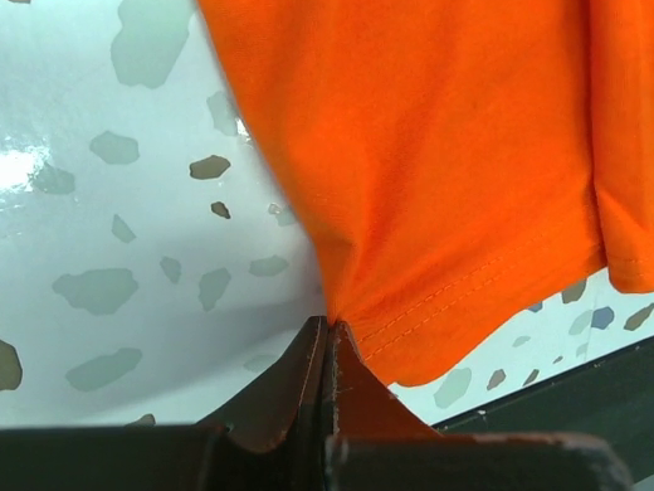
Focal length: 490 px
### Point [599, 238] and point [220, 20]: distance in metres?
0.155 m

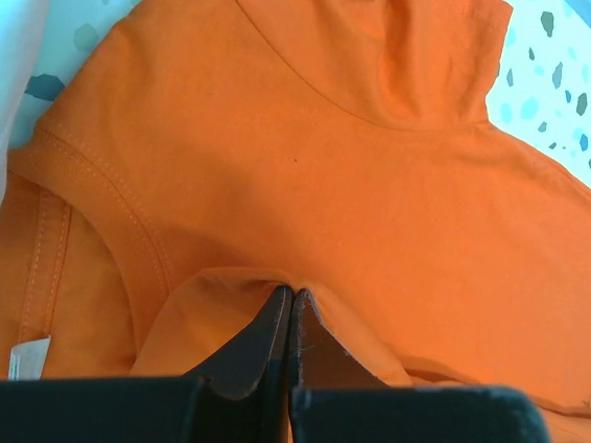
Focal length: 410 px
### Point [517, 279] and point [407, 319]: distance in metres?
0.115 m

